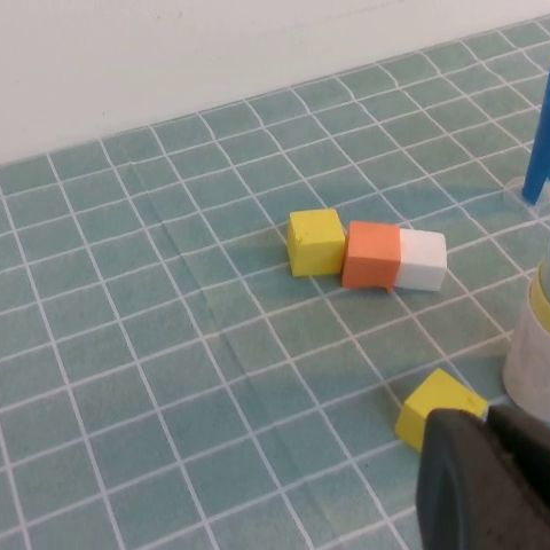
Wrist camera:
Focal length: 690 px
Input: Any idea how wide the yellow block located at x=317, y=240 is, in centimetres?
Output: Somewhere near 4.1 cm.
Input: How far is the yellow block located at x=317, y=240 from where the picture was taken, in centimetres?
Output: 49.5 cm or so.
